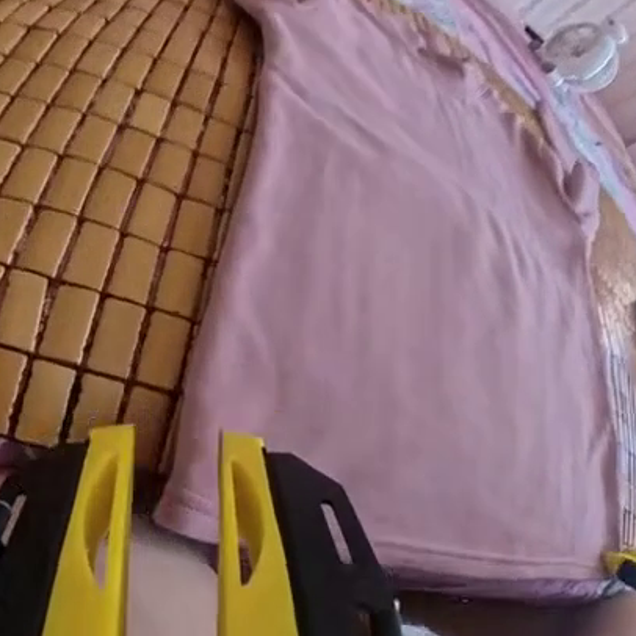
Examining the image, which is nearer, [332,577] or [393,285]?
[332,577]

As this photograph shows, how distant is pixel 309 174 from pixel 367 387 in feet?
0.44

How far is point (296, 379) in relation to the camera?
0.702 ft

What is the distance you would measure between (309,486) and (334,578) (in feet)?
0.09

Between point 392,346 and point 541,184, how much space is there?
427mm

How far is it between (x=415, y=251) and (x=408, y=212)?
1.31 inches

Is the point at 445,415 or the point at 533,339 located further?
the point at 533,339

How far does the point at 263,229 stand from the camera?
0.779 feet

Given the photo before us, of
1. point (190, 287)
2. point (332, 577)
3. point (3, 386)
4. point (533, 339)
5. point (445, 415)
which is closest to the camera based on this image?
point (332, 577)

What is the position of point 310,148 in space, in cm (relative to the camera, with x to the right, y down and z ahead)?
(0.0, -11.2, 29.1)

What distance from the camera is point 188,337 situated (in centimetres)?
19.2

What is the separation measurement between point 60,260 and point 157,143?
9.8 cm

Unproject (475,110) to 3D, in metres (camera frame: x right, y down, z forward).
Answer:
(0.199, -0.251, 0.512)

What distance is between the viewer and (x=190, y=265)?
0.21 meters

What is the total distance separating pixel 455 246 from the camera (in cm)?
34.8

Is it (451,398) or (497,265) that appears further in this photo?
(497,265)

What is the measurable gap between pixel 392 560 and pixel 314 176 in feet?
0.75

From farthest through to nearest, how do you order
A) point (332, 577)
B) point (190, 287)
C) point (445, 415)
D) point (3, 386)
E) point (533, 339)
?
1. point (533, 339)
2. point (445, 415)
3. point (190, 287)
4. point (3, 386)
5. point (332, 577)

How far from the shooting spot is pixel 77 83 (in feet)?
0.72

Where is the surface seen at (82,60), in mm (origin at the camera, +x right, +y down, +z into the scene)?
(-130, -171, 231)

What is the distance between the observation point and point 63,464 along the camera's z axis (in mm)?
82

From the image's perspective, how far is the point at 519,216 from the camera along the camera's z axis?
1.509 feet

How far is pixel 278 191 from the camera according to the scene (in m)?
0.26
